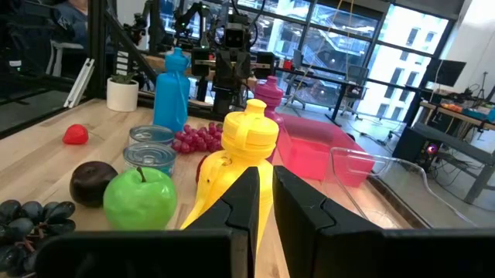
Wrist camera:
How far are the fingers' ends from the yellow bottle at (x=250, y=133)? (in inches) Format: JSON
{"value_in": 3.4}
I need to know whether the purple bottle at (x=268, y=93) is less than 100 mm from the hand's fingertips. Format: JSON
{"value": false}
